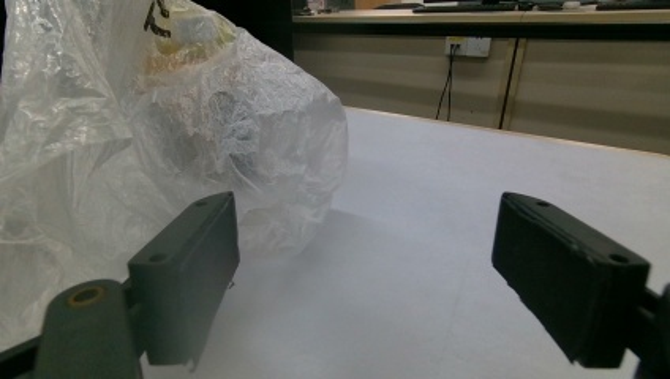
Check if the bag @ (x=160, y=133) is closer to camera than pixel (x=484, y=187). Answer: yes
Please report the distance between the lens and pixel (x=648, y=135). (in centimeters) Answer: 126.4 cm
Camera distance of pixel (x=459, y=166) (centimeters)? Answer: 37.7 cm
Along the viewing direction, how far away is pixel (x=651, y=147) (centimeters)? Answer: 127.8 cm
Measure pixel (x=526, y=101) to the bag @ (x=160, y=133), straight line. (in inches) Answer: 61.1 in
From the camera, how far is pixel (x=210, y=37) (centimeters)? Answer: 23.6 cm
